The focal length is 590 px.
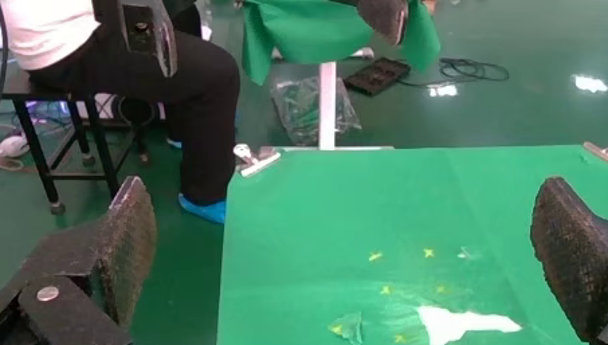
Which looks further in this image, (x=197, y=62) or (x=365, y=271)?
(x=197, y=62)

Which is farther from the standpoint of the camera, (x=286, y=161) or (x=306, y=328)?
(x=286, y=161)

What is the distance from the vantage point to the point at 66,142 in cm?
187.8

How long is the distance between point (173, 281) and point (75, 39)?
25.87 inches

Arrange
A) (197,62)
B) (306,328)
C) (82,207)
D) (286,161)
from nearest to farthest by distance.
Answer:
(306,328) → (286,161) → (197,62) → (82,207)

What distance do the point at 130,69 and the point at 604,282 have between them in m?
1.19

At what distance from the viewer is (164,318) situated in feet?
4.65

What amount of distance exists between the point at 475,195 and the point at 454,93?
1.49 meters

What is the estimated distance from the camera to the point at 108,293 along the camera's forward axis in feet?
0.37

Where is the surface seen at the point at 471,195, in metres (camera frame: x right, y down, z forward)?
(0.239, 0.032, 0.836)

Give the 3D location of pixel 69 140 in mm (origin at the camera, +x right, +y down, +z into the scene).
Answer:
(-759, -105, 1884)

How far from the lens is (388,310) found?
2.186 ft

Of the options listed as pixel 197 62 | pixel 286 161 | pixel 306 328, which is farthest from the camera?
pixel 197 62

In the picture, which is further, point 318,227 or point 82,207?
point 82,207

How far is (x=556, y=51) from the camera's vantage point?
100.36 inches

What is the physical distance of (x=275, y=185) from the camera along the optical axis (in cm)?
85.2

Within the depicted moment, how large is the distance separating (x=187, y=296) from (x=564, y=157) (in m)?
0.95

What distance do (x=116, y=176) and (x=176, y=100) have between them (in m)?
0.71

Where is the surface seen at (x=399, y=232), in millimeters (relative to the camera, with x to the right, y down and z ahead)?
(125, 79, 773)

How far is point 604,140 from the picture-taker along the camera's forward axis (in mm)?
2002

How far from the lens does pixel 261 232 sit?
0.77 m

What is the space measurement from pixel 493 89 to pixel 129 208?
7.576 feet

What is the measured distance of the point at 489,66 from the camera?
2.43 meters
